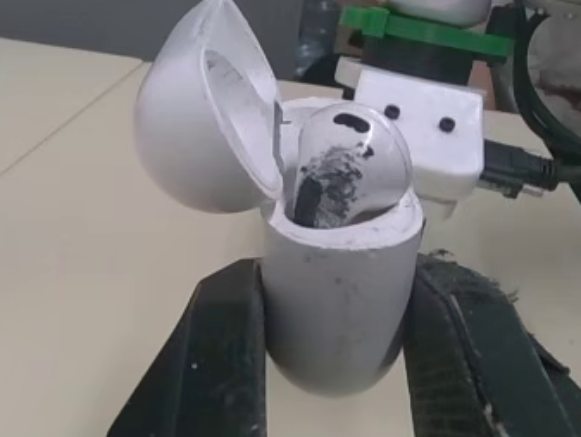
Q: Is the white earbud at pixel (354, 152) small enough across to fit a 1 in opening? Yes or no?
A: Yes
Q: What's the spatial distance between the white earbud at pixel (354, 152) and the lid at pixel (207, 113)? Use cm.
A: My estimate is 2 cm.
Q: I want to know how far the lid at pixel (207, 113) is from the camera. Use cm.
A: About 7 cm.
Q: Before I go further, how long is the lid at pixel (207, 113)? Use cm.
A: I'd put the lid at pixel (207, 113) at 3 cm.
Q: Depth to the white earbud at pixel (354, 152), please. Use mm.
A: The camera is 80 mm from the white earbud at pixel (354, 152).
